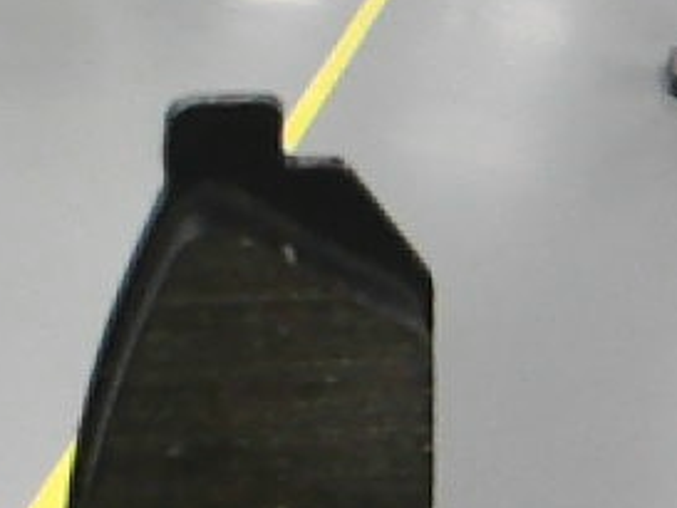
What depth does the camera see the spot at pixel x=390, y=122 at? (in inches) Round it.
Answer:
around 115 in
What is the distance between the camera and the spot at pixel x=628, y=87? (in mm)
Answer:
around 3258 mm
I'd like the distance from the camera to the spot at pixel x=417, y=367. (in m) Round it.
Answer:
around 0.12 m
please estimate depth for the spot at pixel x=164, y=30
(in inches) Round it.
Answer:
around 131 in
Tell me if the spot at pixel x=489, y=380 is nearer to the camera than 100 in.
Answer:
yes
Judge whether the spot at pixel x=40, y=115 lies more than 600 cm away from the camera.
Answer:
no
